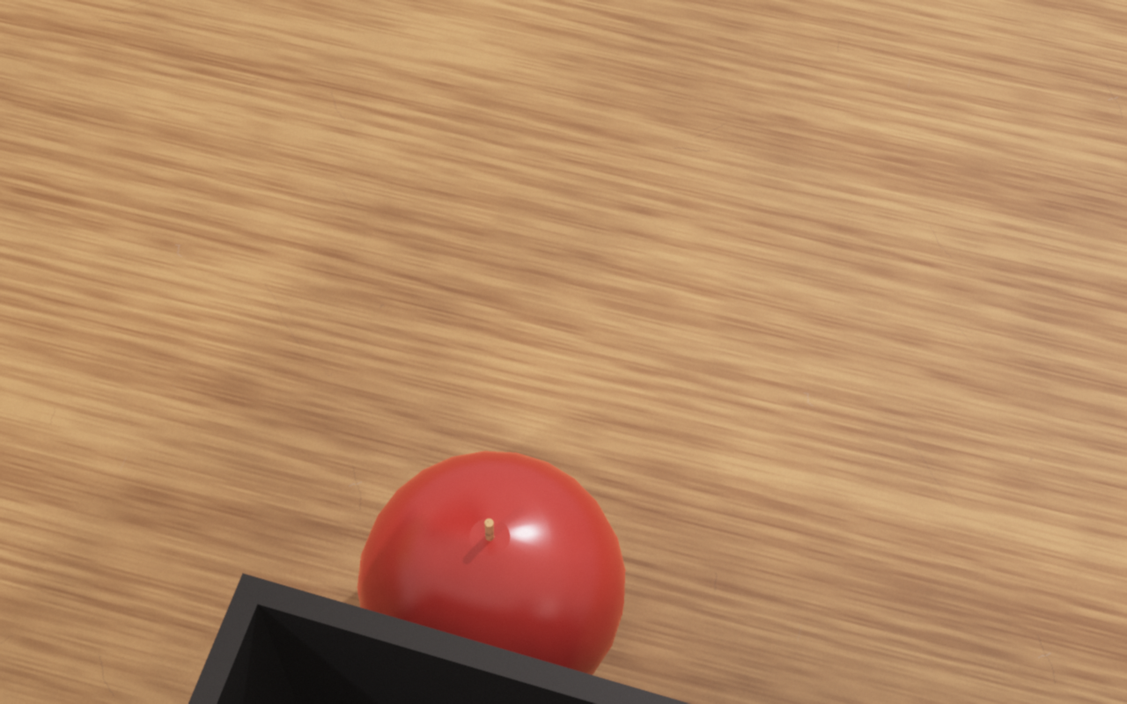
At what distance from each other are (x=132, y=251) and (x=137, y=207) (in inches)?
0.76

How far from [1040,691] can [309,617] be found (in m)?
0.249

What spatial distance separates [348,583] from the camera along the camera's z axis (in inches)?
21.37

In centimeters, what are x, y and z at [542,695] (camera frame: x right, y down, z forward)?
(-0.5, 8.5, 40.9)

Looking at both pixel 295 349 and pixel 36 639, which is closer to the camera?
pixel 36 639

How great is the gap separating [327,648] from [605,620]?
0.092 m

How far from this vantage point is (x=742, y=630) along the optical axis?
0.538 m

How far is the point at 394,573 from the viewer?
0.476 m

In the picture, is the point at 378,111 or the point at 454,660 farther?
the point at 378,111

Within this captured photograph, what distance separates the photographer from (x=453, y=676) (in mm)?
417

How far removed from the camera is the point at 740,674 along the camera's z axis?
20.89 inches

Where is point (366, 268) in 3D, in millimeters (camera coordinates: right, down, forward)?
(-71, -30, 601)

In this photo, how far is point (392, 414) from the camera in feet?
1.880

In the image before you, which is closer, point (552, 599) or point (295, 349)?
point (552, 599)

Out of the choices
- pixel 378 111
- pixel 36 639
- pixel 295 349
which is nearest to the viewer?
pixel 36 639

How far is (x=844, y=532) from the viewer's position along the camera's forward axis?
0.555 metres

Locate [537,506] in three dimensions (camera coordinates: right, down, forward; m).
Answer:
(-0.007, 0.045, 0.479)

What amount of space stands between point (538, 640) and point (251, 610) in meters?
0.092

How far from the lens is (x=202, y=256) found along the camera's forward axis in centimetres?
60.3

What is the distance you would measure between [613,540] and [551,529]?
0.027 m

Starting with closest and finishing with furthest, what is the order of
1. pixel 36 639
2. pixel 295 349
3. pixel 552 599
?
pixel 552 599 → pixel 36 639 → pixel 295 349

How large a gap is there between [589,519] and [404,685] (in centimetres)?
8.0

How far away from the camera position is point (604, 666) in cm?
53.1
